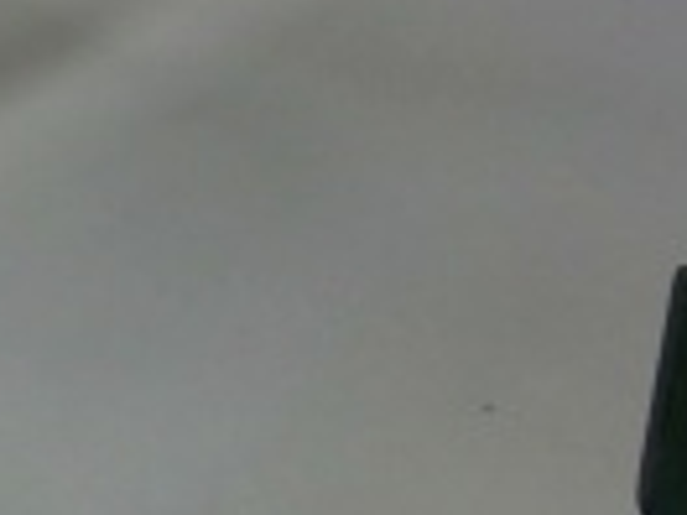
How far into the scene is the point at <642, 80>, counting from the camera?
roughly 12.7in
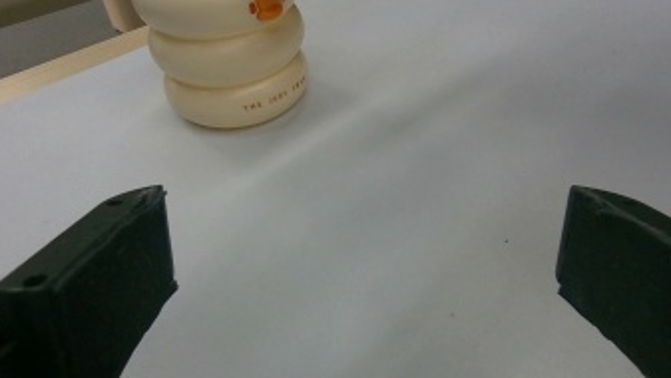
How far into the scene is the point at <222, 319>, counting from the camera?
roughly 7.9in
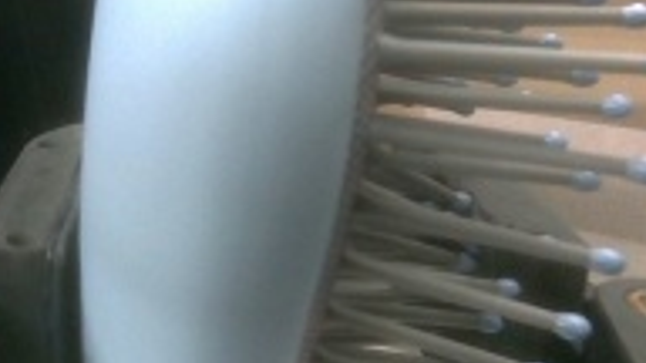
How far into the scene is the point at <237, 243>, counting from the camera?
roughly 2.3in
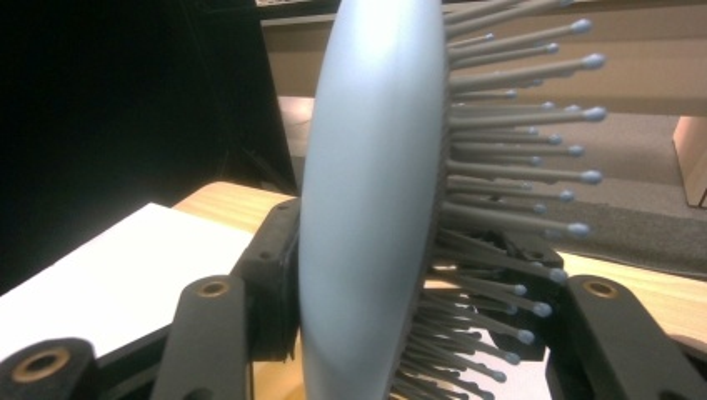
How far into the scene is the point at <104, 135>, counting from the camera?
roughly 43.2in
